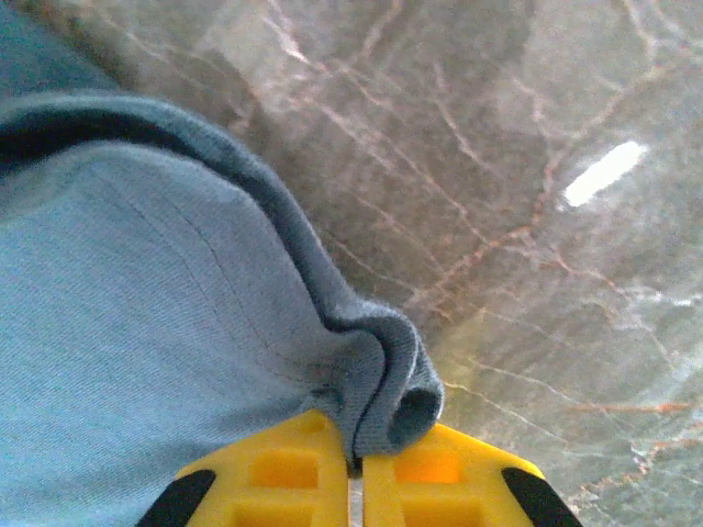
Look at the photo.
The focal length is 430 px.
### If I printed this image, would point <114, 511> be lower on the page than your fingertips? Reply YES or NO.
YES

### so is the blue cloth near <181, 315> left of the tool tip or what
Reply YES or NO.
YES

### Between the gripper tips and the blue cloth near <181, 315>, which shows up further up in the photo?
the blue cloth near <181, 315>

